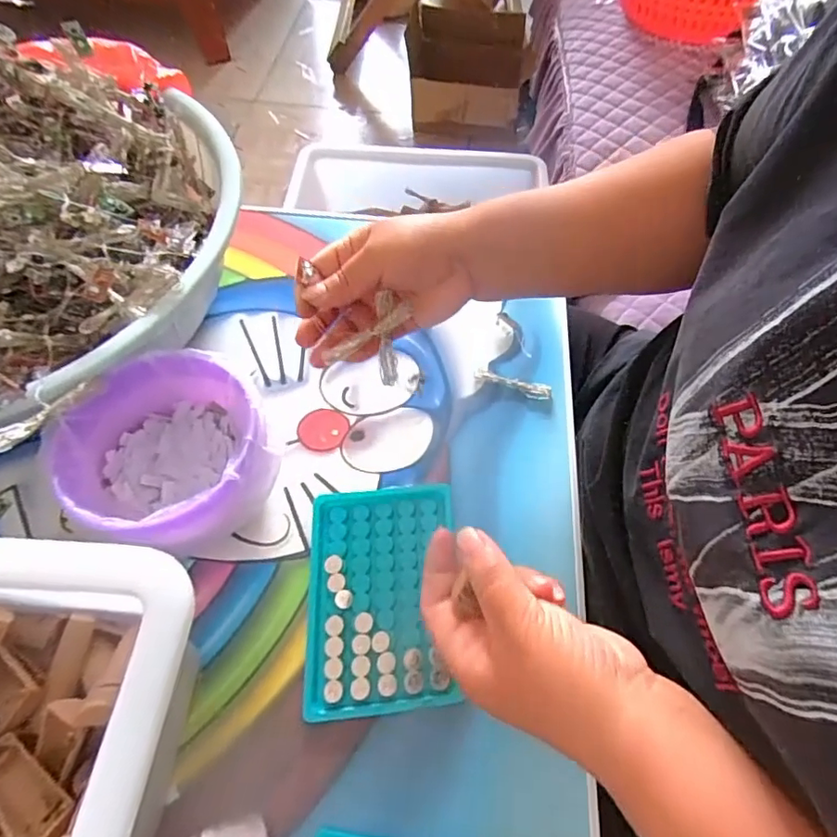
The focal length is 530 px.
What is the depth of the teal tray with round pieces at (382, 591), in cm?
34.6
